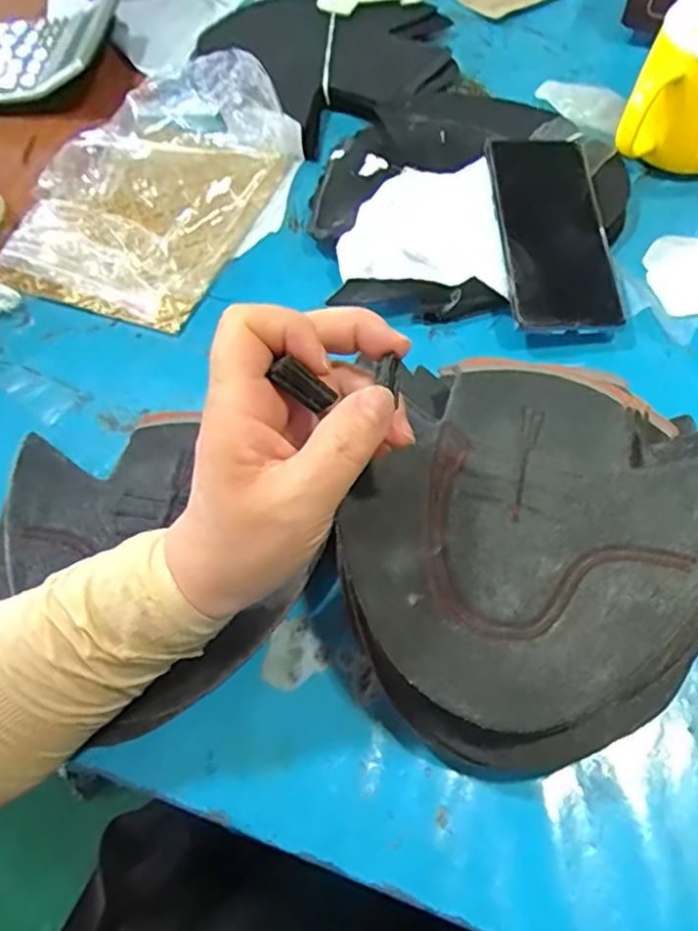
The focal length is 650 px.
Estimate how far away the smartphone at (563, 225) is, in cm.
43.4
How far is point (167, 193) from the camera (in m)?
0.471
